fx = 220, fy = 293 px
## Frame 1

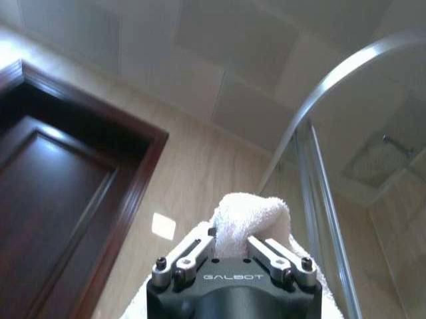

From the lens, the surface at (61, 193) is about 994 mm away.
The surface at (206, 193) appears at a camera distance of 1134 mm.
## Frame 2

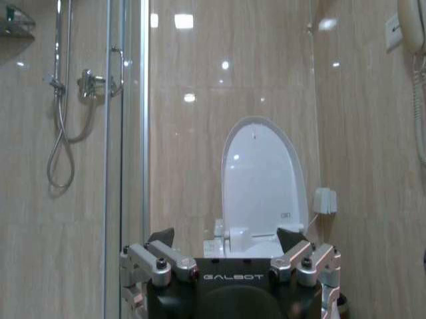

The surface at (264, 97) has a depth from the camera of 1379 mm.
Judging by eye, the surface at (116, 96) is 892 mm from the camera.
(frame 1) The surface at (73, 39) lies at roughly 1323 mm from the camera.
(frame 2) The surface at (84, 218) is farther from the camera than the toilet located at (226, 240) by 225 mm.
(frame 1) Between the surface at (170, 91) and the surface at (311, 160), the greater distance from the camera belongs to the surface at (170, 91).
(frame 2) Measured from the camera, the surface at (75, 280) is 1156 mm away.
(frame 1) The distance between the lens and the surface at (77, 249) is 888 mm.
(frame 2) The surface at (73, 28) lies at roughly 1275 mm from the camera.
